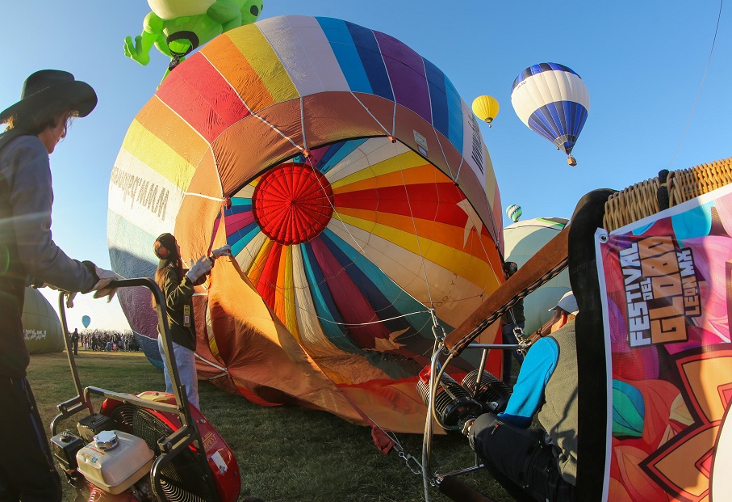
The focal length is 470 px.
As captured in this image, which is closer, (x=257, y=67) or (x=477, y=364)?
(x=257, y=67)

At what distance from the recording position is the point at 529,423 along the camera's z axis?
5.46 feet

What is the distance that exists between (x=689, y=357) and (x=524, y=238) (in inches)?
403

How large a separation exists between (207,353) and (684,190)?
3.99 meters

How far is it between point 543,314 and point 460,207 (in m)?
5.60

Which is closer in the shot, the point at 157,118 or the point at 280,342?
the point at 280,342

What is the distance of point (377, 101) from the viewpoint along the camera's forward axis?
14.1 feet

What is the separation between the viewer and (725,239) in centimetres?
77

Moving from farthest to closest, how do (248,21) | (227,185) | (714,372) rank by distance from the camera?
(248,21), (227,185), (714,372)

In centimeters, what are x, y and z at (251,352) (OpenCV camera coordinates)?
(-94, 83, 388)

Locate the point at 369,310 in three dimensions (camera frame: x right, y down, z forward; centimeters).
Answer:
(4, 73, 575)

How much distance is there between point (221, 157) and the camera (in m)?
3.85

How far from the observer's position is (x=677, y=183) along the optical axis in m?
0.87

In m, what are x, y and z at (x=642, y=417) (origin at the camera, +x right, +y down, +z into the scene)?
(0.50, 0.30, 0.85)

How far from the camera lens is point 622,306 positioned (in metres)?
0.88

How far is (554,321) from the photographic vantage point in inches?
99.0

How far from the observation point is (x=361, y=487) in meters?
2.59

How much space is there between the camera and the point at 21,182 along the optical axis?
54.4 inches

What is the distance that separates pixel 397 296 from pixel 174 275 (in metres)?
2.88

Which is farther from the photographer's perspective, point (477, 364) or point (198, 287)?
point (477, 364)

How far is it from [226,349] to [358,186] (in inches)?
104

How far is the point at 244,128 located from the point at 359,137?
97 cm

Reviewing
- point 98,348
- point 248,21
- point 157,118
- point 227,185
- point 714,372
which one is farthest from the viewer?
point 98,348
